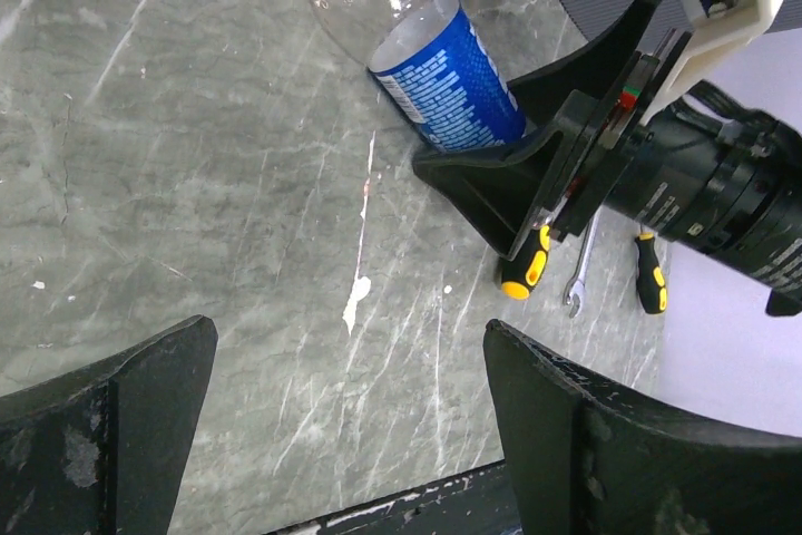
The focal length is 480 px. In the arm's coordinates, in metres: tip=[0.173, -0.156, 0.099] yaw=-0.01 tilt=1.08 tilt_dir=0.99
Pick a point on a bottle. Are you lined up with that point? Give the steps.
Bottle: pixel (409, 38)
Where the gripper would land if lowered vertically: (210, 300)
Offset right in the image ≈ 0.087 m
Offset up in the image ≈ 0.129 m
Image right, in the arm's axes = (cos(yaw), sin(yaw)) = (cos(-0.01), sin(-0.01)) = (1.000, -0.010)
Image up, in the arm's axes = (-sin(yaw), cos(yaw)) = (0.010, 1.000)
Move = offset right × image right + offset up × image up = 0.087 × (1.000, -0.010) + 0.129 × (0.010, 1.000) = (0.088, 0.128) m
Goal = tip + move = (0.173, -0.156) + (0.088, 0.128) = (0.261, -0.028) m
Length of the move = √(0.088² + 0.128²) = 0.155 m
Lined up (within 0.02 m)? 0.155 ≥ 0.02, so no
